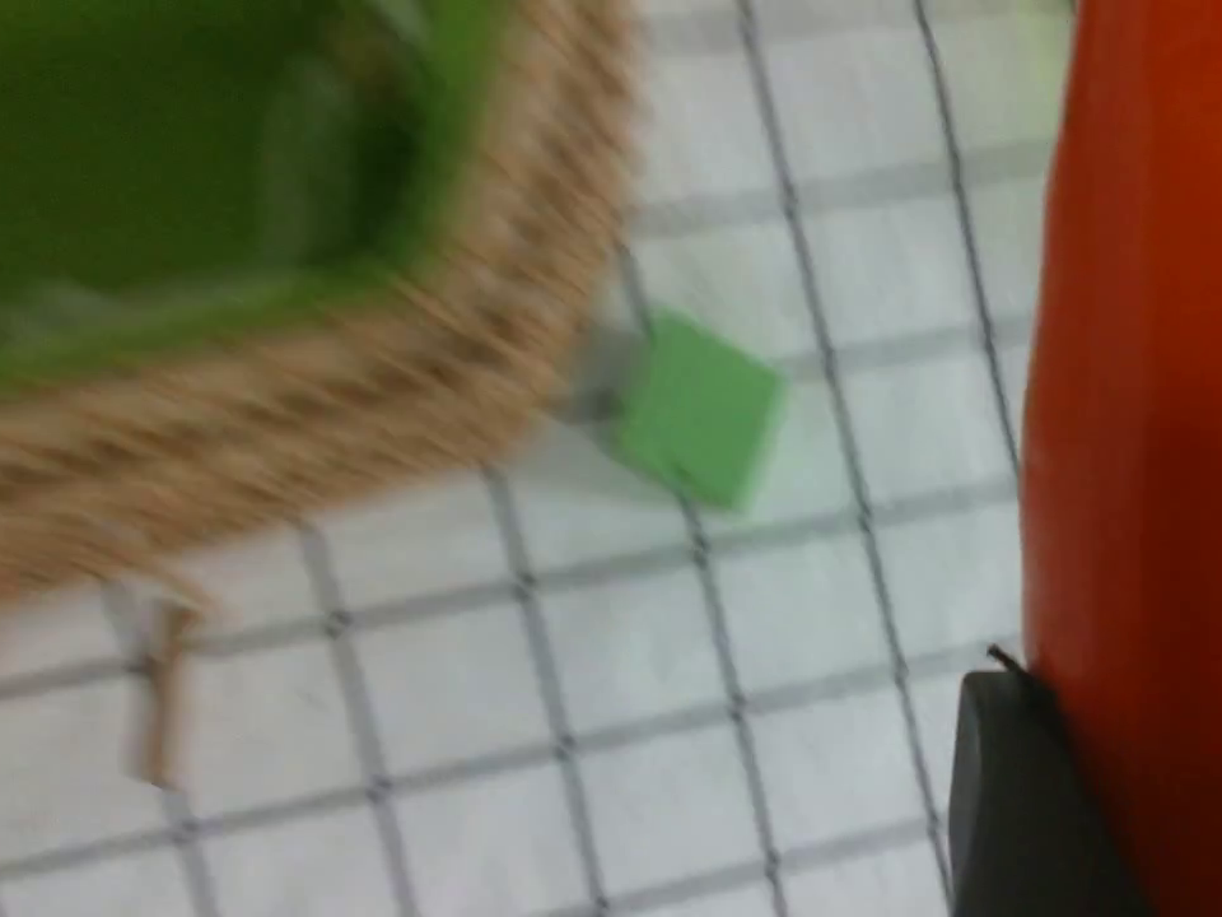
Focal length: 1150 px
Gust hitting the pepper at x=1211, y=445 on its centre-facing side: would it move left or right in the photo?
Answer:
right
If depth keying removed only the more distant of the green cube at x=698, y=412 and the pepper at x=1211, y=445, would the pepper at x=1211, y=445 stay in the picture?
Answer:
yes
Dragging a cursor across the photo from the left edge to the right edge, which would it pass first, the pepper at x=1211, y=445 or the green cube at x=698, y=412?
Answer:
the green cube
